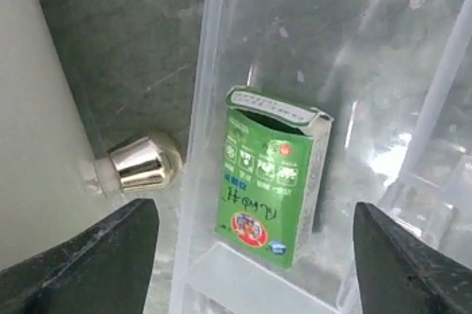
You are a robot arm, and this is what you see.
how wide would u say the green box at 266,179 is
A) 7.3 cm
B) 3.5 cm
B)
